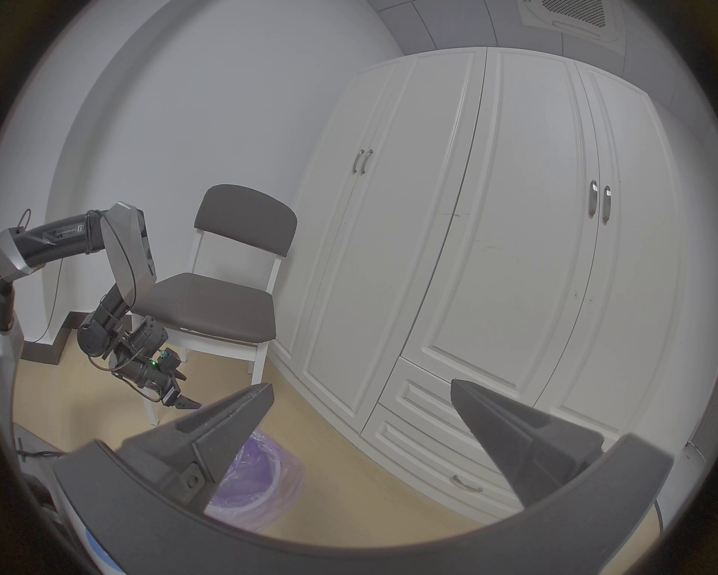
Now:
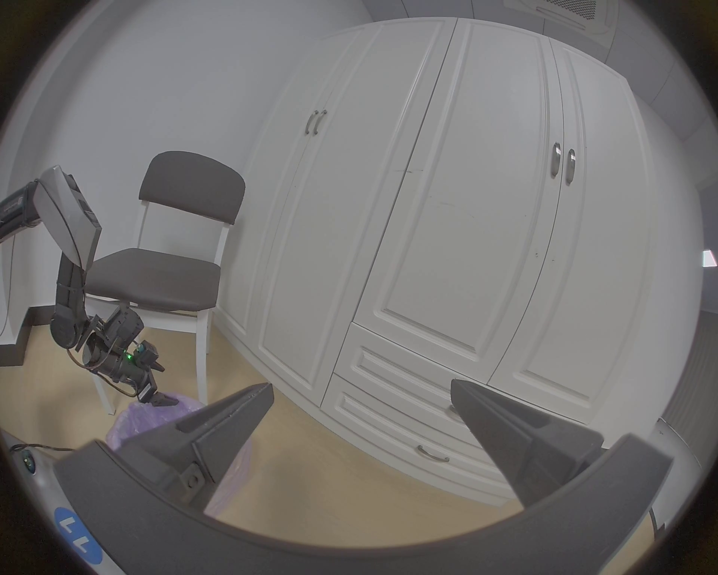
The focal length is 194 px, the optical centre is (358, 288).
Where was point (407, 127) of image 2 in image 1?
[452, 169]
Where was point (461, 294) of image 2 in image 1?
[505, 334]
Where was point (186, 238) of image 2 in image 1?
[235, 263]
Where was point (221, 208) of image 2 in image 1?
[274, 241]
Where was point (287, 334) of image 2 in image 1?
[333, 362]
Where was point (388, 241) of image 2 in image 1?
[437, 282]
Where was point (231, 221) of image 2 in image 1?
[283, 254]
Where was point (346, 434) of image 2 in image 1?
[383, 461]
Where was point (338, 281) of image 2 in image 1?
[388, 317]
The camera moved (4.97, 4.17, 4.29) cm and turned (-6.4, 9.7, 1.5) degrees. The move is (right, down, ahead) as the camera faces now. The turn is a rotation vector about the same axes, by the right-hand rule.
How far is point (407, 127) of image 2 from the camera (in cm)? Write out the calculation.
Match in image 1: (452, 169)
Lens distortion: too large to triangulate
Depth ~ 45.2 cm
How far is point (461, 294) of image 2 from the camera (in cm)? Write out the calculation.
Match in image 1: (505, 334)
Lens distortion: too large to triangulate
Depth ~ 42.7 cm
